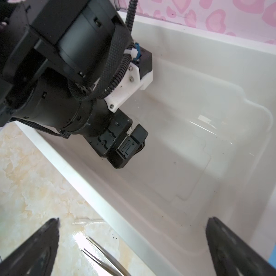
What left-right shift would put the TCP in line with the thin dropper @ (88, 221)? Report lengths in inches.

Left 3.4 inches

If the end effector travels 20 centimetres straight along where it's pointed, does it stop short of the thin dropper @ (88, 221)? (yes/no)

No

